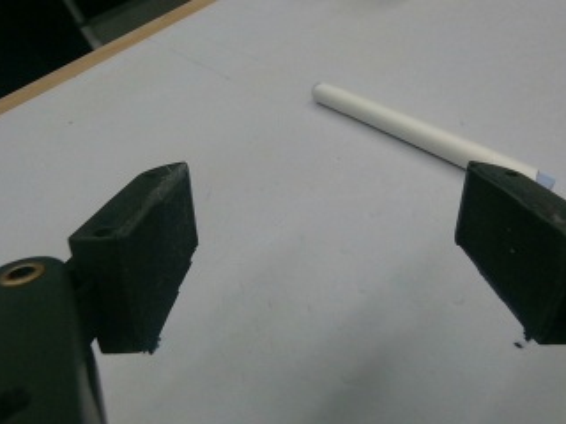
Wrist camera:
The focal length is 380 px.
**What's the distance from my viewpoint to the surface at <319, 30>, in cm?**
31.3 centimeters.

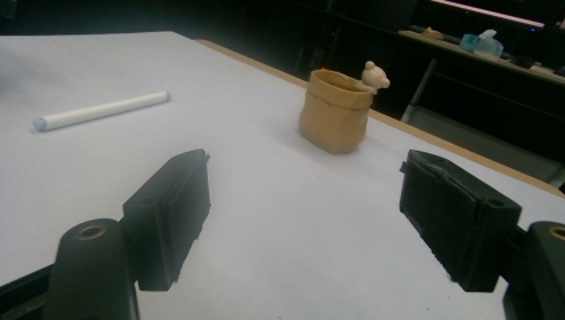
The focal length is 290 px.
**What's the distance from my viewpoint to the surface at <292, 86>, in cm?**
52.0 centimeters.

